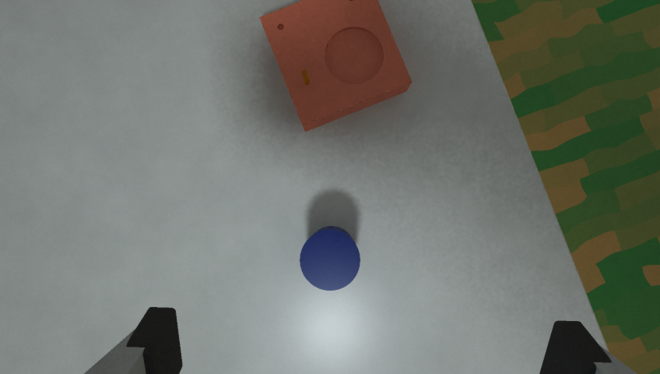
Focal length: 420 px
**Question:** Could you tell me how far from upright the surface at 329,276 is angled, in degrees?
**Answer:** 90 degrees

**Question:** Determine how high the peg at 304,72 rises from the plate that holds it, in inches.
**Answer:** 1 inch

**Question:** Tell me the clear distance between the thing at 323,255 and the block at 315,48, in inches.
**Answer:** 3 inches

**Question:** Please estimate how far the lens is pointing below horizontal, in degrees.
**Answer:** 86 degrees

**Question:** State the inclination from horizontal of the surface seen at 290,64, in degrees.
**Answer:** 0 degrees

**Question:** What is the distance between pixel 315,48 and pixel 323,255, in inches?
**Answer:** 6 inches

